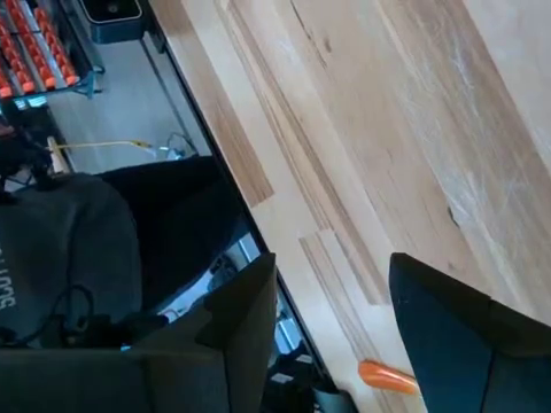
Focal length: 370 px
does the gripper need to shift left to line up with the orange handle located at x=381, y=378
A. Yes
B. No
B
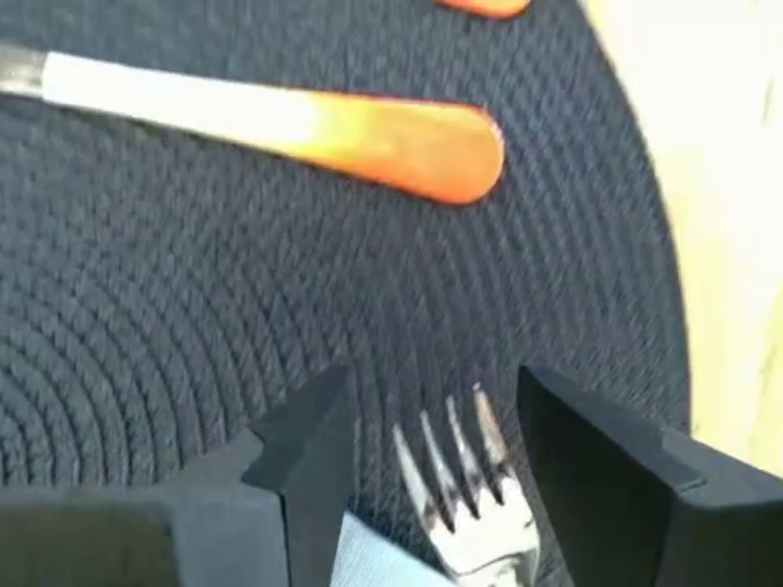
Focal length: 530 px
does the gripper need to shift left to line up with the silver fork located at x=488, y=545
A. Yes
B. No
B
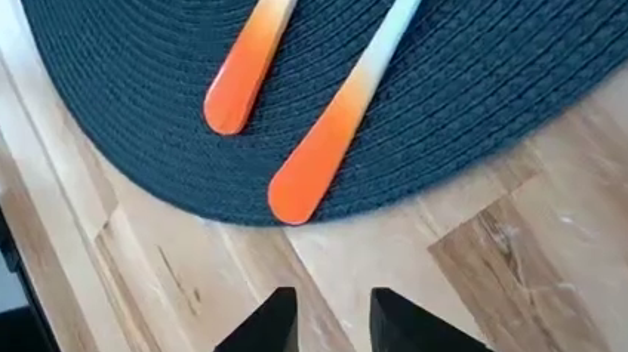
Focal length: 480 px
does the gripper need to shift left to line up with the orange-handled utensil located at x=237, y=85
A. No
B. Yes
B
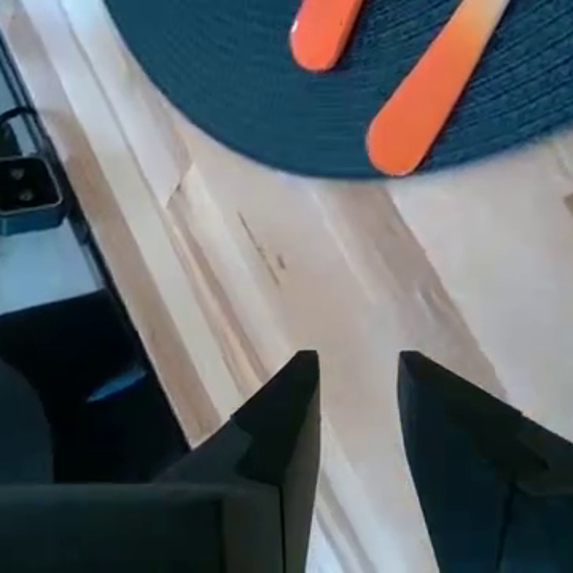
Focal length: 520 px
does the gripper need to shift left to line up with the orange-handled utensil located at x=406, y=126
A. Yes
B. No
B
